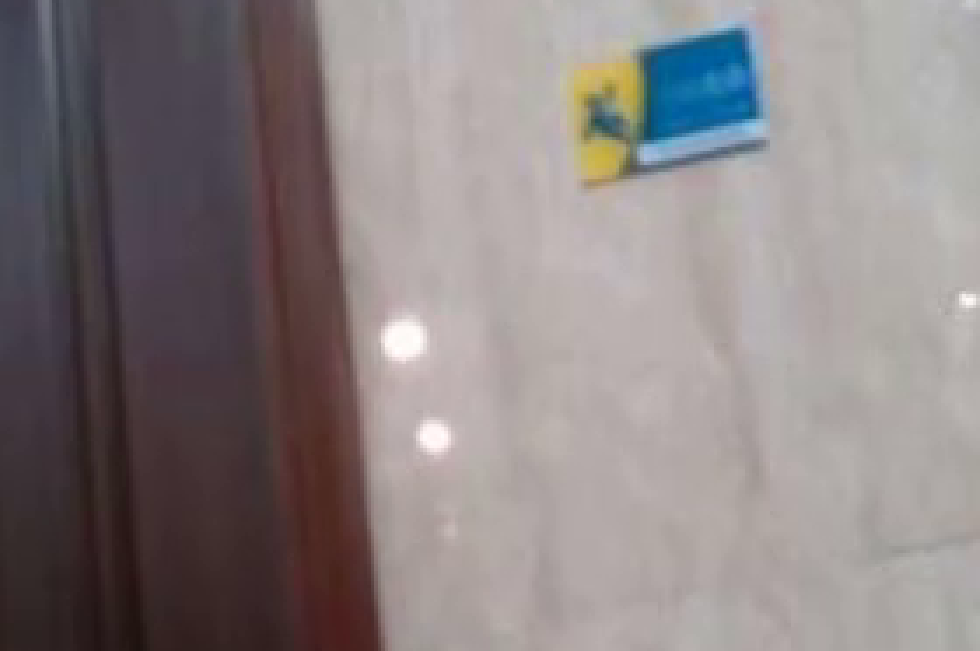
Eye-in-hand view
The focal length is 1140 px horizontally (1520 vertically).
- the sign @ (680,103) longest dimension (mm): 123
